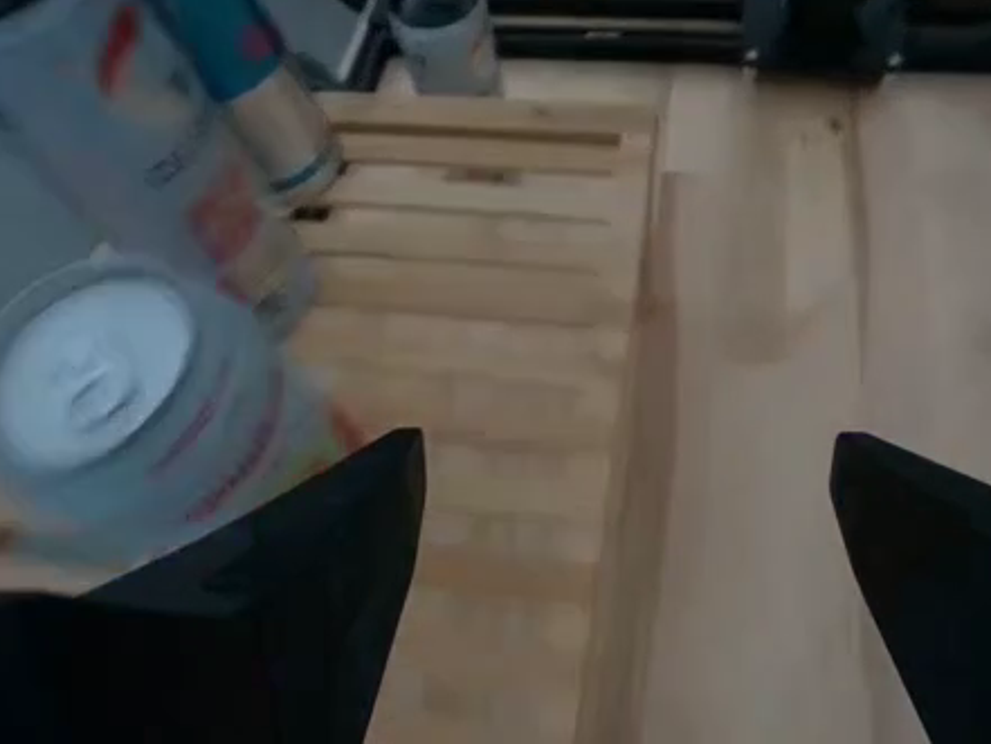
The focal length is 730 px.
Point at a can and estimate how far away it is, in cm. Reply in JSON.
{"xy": [39, 39], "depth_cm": 17.4}
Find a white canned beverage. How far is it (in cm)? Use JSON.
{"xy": [149, 421], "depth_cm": 17.3}
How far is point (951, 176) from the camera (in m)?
0.518
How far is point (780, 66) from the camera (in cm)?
56.1
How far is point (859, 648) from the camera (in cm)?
37.9
